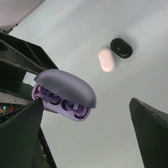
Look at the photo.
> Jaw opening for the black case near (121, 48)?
It's about 40 millimeters across.
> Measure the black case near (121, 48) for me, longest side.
I'd put the black case near (121, 48) at 66 millimeters.
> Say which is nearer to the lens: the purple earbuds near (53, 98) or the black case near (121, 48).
The purple earbuds sits closer.
